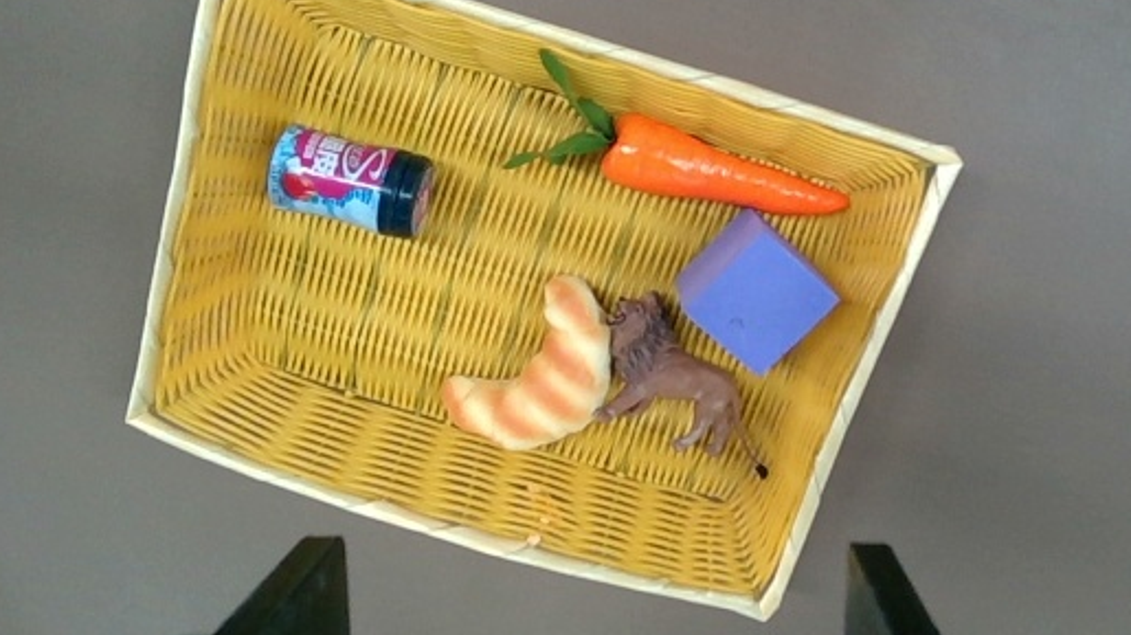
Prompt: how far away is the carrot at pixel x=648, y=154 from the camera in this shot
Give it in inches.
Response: 18.1 in

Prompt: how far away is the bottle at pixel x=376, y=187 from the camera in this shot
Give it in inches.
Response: 17.7 in

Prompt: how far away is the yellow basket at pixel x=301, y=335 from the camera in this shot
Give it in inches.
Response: 20.5 in

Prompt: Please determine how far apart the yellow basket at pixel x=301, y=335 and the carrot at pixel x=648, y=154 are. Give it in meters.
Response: 0.246 m

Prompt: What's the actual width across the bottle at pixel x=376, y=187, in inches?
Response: 1.6 in

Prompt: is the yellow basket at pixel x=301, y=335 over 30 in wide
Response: No

